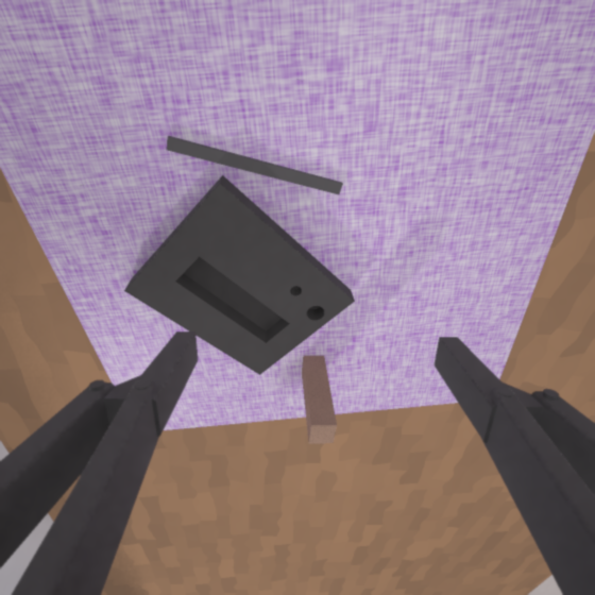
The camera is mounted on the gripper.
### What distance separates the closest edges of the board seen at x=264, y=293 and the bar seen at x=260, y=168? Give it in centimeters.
0.8

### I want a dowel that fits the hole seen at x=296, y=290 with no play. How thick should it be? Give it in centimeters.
1.0

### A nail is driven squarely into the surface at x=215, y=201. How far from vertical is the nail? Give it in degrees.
0

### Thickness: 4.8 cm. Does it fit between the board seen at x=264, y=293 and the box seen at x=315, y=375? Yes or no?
no

